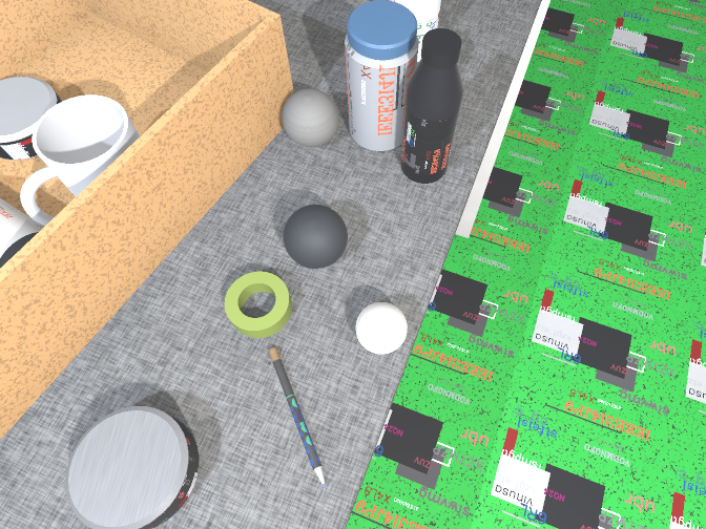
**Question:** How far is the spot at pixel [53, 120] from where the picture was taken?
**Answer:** approximately 43.6 centimetres

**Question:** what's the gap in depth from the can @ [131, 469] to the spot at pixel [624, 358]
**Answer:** approximately 81.7 centimetres

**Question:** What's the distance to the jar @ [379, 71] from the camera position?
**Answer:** approximately 43.6 centimetres

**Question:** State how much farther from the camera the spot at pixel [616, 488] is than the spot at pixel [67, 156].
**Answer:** approximately 60.4 centimetres

